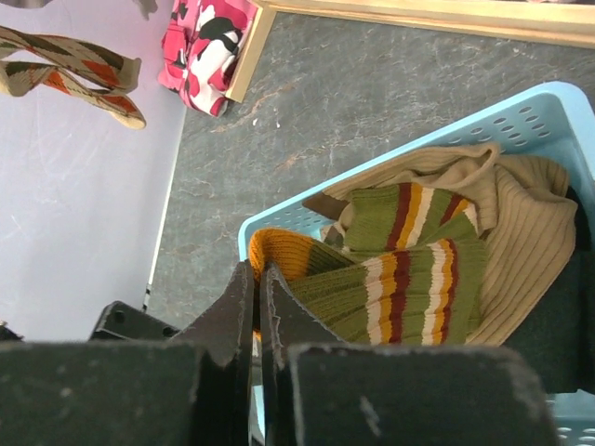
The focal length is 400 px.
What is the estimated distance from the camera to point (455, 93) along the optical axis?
14.54 inches

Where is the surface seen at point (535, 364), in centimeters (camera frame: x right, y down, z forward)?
(14.7, 8.8, 26.1)

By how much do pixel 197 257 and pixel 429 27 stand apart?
1.375 feet

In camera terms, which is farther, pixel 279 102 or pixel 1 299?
pixel 1 299

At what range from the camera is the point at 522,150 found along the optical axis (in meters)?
0.318

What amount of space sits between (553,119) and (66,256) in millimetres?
681

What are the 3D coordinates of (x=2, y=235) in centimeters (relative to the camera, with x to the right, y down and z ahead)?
(-45.0, 1.9, 57.2)

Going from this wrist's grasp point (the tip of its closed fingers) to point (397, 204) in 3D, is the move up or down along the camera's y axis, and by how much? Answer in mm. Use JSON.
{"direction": "up", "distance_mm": 33}

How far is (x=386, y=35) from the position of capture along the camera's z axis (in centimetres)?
42.4

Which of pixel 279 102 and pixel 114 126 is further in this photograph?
pixel 114 126

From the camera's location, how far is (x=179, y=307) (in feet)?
2.023

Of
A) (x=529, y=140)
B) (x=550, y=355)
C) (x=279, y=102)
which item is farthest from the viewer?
(x=279, y=102)

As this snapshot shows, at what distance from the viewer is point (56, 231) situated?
2.062 ft

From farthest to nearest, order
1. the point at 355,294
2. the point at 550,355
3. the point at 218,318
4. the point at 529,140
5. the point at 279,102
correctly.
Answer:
the point at 279,102
the point at 529,140
the point at 550,355
the point at 355,294
the point at 218,318

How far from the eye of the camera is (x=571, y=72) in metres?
0.314

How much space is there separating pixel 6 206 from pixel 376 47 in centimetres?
56.5

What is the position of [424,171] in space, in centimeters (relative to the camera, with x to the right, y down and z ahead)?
(9.5, -3.9, 31.1)

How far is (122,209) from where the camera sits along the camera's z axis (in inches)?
27.62

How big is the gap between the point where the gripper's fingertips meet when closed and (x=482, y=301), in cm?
19.3

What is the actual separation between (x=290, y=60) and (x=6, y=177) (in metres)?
0.451

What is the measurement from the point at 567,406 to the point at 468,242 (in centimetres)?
12.3

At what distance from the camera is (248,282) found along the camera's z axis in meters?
0.117

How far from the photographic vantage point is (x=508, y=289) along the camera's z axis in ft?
0.888

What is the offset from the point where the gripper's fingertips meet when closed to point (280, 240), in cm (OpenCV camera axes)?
(0.8, -1.1, 0.3)

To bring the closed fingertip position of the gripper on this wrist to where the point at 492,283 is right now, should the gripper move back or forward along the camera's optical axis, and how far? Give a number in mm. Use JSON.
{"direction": "forward", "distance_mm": 130}

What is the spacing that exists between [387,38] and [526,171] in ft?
0.715

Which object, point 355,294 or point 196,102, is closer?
point 355,294
